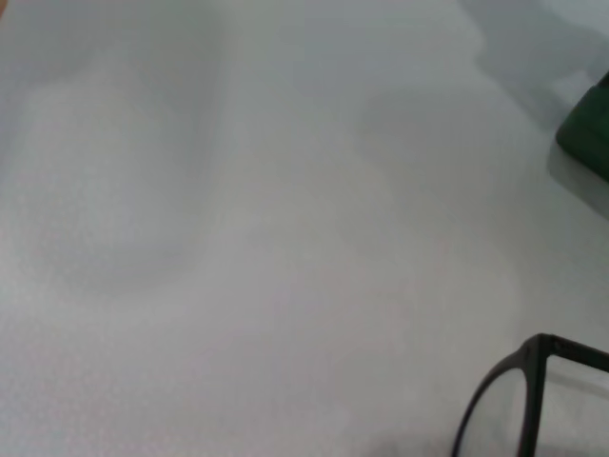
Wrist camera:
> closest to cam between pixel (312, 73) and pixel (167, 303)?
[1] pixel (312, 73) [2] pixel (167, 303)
2
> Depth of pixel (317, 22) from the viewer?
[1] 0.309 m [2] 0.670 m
1
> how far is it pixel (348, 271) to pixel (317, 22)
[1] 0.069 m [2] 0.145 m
2
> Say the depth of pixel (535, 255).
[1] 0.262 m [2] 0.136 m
1
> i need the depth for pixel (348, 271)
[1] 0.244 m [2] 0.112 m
1
